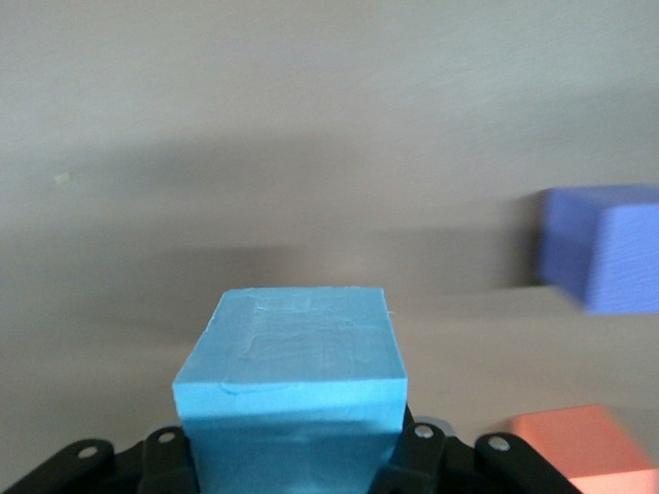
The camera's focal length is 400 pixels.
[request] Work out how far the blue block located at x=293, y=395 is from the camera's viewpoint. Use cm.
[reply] 11.3cm or so.
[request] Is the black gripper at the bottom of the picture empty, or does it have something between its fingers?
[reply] It has something between its fingers.
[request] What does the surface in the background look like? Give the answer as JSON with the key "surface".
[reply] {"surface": "plain, smooth grey surface"}
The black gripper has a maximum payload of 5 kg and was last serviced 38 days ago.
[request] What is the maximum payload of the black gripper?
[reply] The black gripper's maximum payload is 5 kg.
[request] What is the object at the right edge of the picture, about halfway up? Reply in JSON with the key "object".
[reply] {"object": "bluish-purple block"}
